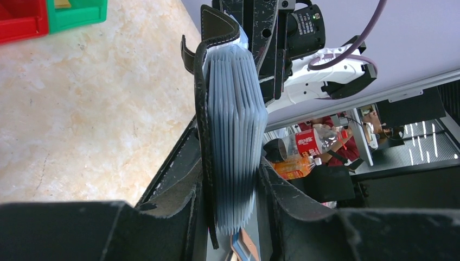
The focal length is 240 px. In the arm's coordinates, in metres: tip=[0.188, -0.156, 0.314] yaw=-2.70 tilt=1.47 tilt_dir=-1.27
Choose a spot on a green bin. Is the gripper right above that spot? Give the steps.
Green bin: pixel (87, 13)
Spot straight below the gripper: (39, 214)
Offset right in the image ≈ -0.063 m, ignoring height (the point only appears right of the landing spot because of the viewpoint)
Offset up in the image ≈ 0.310 m
Image right, in the arm's axes = (cos(yaw), sin(yaw)) = (cos(-2.70), sin(-2.70)) = (-0.904, -0.427)
Image up, in the arm's axes = (-sin(yaw), cos(yaw)) = (0.427, -0.904)
Move = offset right × image right + offset up × image up = -0.063 × (-0.904, -0.427) + 0.310 × (0.427, -0.904) = (0.189, -0.253) m
New position = tip + move = (0.188, -0.156) + (0.189, -0.253) = (0.377, -0.409) m
Distance to move = √(0.189² + (-0.253)²) = 0.316 m
Lined up (within 0.02 m)? 0.316 ≥ 0.02, so no
